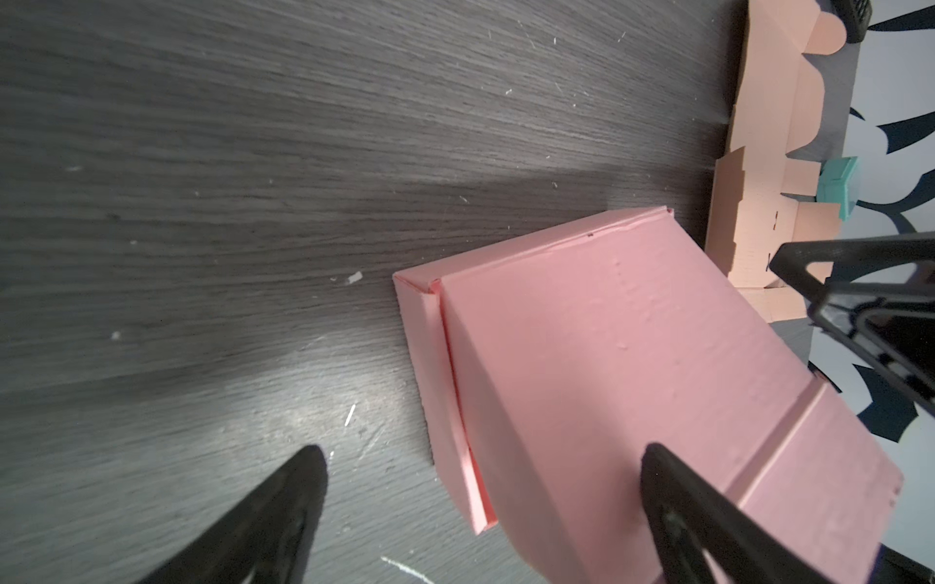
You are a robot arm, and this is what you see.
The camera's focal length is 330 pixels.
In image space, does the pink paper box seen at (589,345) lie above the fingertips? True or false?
true

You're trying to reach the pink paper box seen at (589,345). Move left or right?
right

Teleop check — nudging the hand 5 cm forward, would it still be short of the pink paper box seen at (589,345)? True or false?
false

